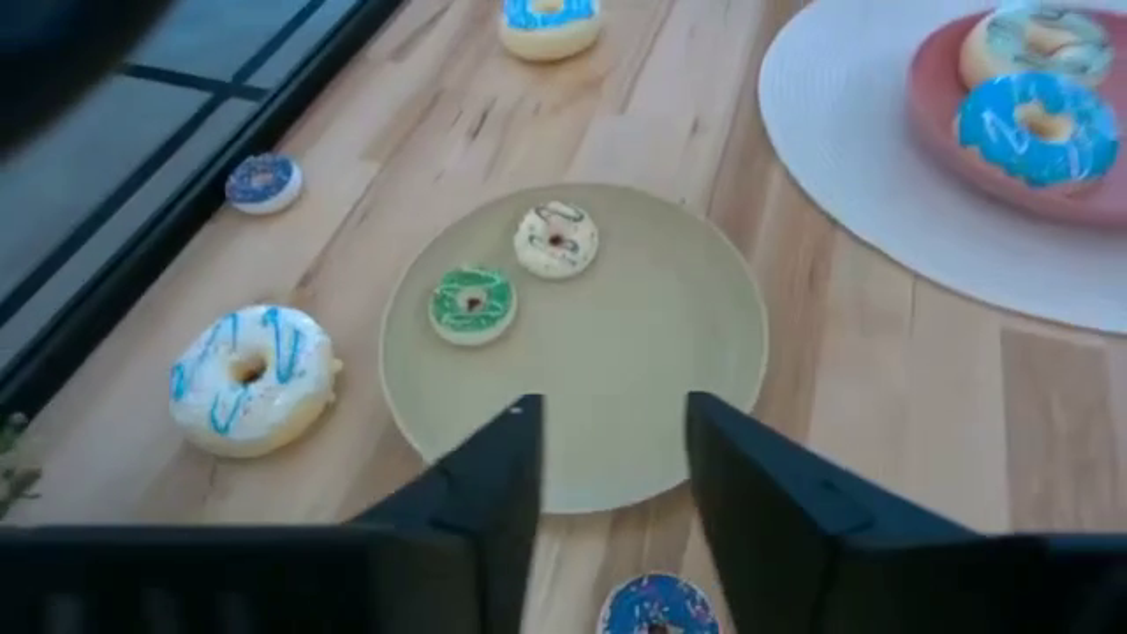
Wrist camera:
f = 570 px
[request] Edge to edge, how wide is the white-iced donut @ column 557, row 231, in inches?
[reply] 2 inches
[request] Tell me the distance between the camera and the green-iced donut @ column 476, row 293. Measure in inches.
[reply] 12 inches
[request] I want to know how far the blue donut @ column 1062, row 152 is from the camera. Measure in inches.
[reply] 12 inches
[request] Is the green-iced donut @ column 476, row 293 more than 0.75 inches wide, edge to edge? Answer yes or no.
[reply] yes
